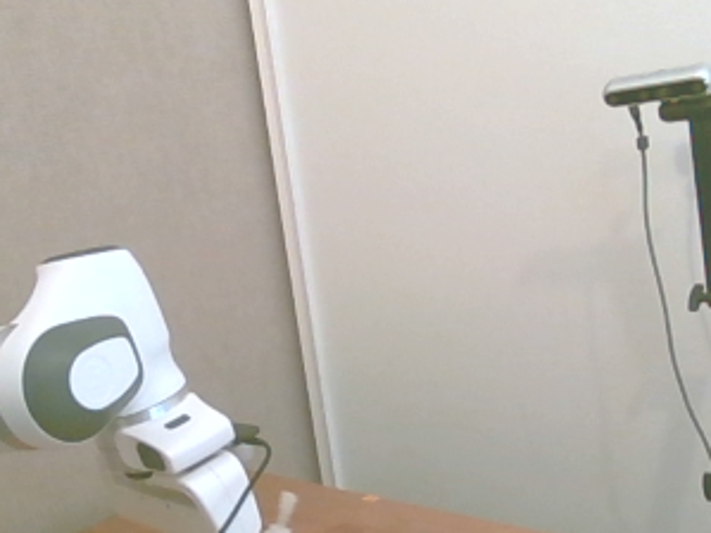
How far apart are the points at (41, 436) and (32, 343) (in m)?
0.066
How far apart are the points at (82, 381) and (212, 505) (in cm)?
14.1
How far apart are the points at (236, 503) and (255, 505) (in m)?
0.018
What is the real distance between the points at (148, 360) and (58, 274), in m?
0.095
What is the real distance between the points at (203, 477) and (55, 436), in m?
0.120
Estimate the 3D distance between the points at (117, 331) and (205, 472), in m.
0.128
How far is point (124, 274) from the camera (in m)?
0.735
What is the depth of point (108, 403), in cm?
68.4
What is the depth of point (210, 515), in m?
0.731
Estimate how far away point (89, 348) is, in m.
0.674
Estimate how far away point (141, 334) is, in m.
0.741
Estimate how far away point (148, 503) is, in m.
0.819
